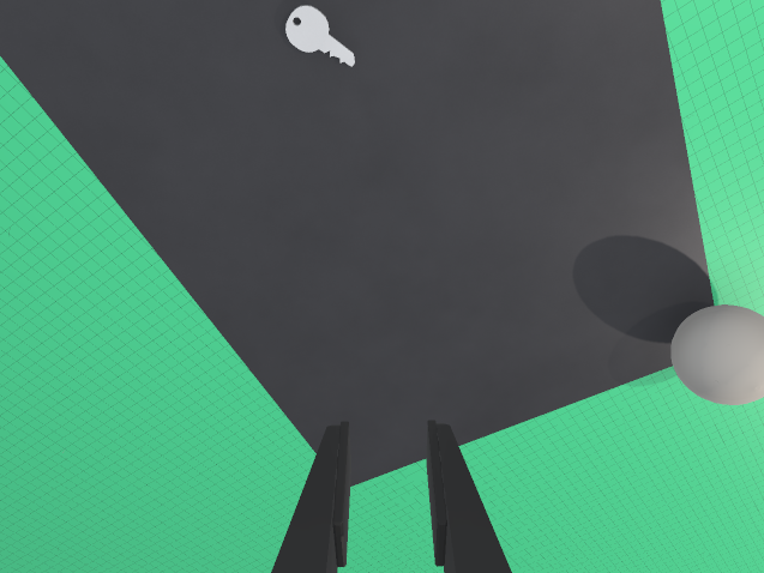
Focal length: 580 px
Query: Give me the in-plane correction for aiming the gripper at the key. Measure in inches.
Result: Left by 1.3 inches / up by 1.5 inches
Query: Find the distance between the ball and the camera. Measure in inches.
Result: Around 14.3 inches
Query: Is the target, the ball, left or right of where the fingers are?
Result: Right
